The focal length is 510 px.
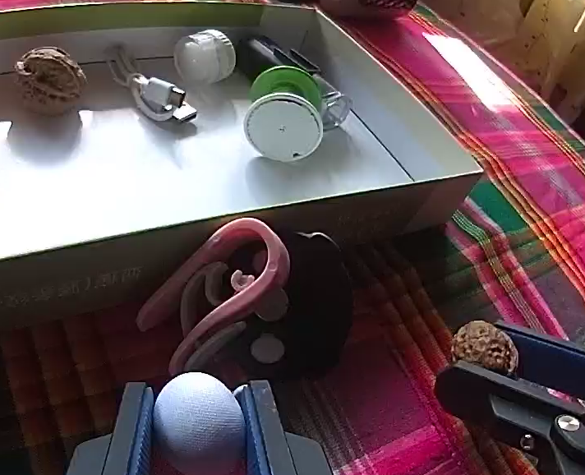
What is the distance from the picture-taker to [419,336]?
7.52 inches

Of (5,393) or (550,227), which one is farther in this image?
(550,227)

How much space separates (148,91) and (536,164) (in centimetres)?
27.6

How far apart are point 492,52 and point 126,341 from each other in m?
0.793

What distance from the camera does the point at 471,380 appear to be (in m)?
0.150

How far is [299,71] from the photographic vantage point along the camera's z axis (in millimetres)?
227

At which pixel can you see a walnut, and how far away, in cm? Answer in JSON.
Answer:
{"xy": [485, 348], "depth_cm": 15.8}

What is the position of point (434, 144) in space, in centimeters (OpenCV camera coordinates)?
(7.1, -4.6, 24.2)

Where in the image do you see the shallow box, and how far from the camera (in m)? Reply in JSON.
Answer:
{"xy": [31, 286], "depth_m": 0.121}

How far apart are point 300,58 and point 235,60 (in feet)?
0.117

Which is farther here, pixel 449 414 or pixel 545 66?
pixel 545 66

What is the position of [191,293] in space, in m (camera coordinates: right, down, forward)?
(-0.029, 0.016, 0.143)

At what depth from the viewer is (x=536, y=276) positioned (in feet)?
0.815

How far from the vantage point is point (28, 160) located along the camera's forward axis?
179 mm

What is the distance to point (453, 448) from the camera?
16.3cm

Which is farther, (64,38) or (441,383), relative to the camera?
(64,38)

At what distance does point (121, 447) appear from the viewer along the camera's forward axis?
0.087 m

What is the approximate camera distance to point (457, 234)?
9.61 inches

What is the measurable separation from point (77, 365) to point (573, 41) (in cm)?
87.1

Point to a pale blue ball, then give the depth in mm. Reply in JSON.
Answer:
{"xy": [200, 423], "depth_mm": 105}
